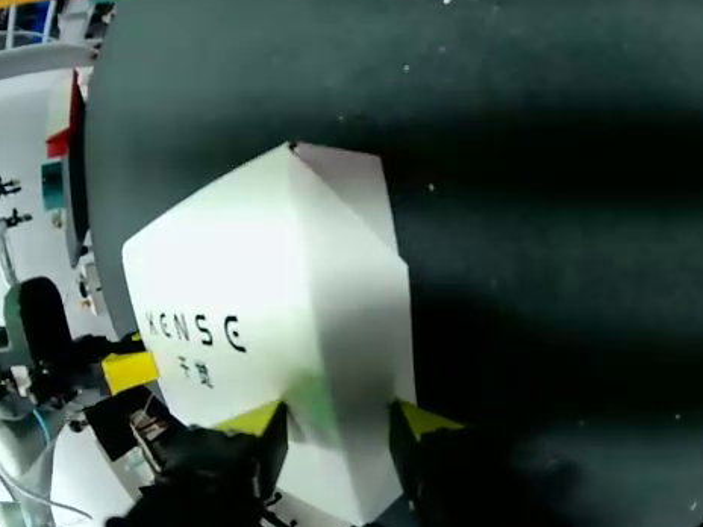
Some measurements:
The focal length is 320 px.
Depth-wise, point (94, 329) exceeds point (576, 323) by 2.104 meters.
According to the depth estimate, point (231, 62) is 0.146 meters from the camera.
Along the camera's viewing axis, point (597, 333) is 0.075 meters out.
